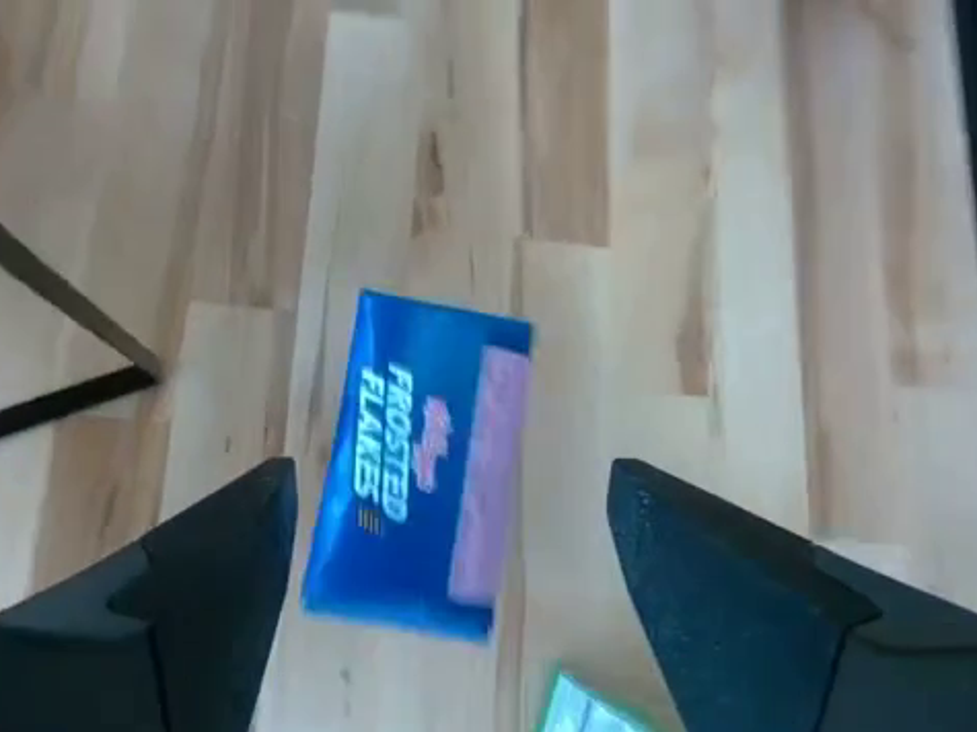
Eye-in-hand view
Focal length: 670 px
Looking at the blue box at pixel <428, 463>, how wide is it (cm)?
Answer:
4.1 centimeters.
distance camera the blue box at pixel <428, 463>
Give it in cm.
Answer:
14.5 centimeters.
